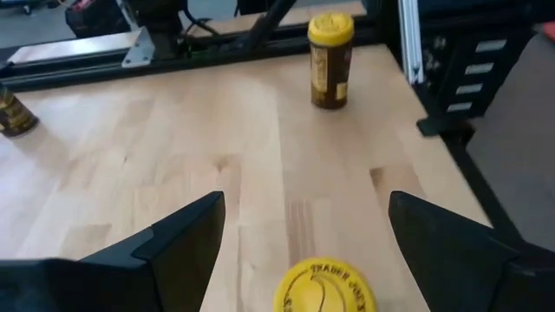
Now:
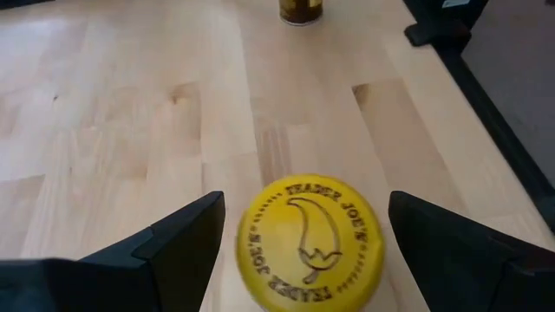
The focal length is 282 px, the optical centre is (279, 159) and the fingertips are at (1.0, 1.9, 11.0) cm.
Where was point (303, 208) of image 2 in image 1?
[323, 283]
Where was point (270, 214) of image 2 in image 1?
[299, 286]
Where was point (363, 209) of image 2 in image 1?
[364, 288]
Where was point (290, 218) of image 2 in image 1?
[313, 290]
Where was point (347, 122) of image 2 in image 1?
[363, 200]
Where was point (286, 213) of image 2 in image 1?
[310, 286]
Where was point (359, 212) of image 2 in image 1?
[361, 290]
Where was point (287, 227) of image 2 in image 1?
[310, 297]
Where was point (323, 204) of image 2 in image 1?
[336, 283]
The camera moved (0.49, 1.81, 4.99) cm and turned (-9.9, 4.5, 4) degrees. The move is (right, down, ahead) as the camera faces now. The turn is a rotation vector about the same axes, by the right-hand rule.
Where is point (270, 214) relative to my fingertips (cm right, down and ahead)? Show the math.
Same point in image 1: (299, 286)
Lens distortion: small
Without the rotation = (299, 286) rotated by (9.9, -4.5, -4) degrees = (283, 230)
Disparity in y = 230 - 214 = 16 px
Pixels from centre = 230 - 159 = 71 px
Depth = (focal length * move down - pixels from centre * move ahead) / disparity = (282 * 1.81 - 71 * 4.99) / 16 = (510.42 - 354.29) / 16 = 156.13 / 16 = 9.8 cm
Right of the camera = (x - centre x) * depth / focal length = (270 - 279) * 9.8 / 282 = -0.3 cm
Down from the camera = (y - centre y) * depth / focal length = (214 - 159) * 9.8 / 282 = 1.9 cm
Offset = (right, down, depth) - fingertips = (-0.3, 1.9, 9.8) - (1.0, 1.9, 11.0) = (-1.3, 0.0, -1.2) cm
Is that point where the fingertips would close? yes
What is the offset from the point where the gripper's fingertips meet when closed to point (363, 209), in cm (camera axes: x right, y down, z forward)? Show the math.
Same point in image 1: (364, 288)
Lens distortion: small
Without the rotation = (364, 288) rotated by (9.9, -4.5, -4) degrees = (343, 226)
Disparity in x = 343 - 363 = -20 px
Pixels from centre = 343 - 279 = 64 px
Depth = (focal length * move right - pixels from centre * move ahead) / disparity = (282 * 0.49 - 64 * 4.99) / (-20) = (138.18 - 319.36) / (-20) = -181.18 / (-20) = 9.1 cm
Right of the camera = (x - centre x) * depth / focal length = (363 - 279) * 9.1 / 282 = 2.7 cm
Down from the camera = (y - centre y) * depth / focal length = (209 - 159) * 9.1 / 282 = 1.6 cm
Offset = (right, down, depth) - fingertips = (2.7, 1.6, 9.1) - (1.0, 1.9, 11.0) = (1.7, -0.3, -1.9) cm
Is that point where the fingertips would close? yes
